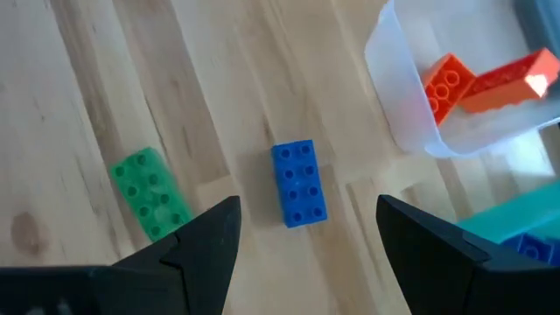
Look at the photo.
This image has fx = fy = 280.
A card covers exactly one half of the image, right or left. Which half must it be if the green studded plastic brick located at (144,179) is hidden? Left.
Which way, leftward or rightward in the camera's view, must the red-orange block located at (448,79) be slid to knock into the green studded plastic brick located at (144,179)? Leftward.
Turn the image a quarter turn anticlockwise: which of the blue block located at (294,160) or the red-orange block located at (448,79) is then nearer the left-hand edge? The red-orange block.
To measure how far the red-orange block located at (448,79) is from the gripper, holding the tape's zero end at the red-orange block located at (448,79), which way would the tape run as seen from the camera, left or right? Left.
